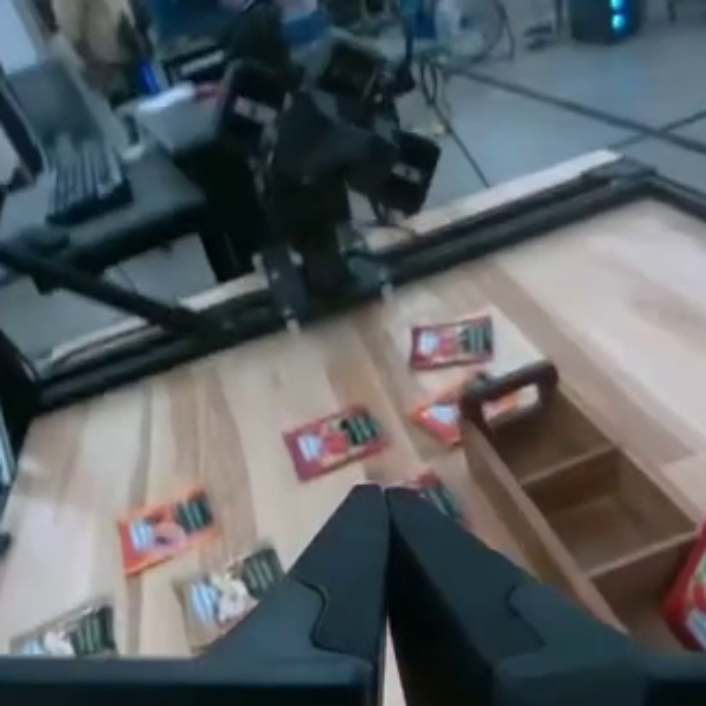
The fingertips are 277 millimetres off the table.
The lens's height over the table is 354 millimetres.
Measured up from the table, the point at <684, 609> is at 29 millimetres.
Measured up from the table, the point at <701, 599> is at 41 millimetres.
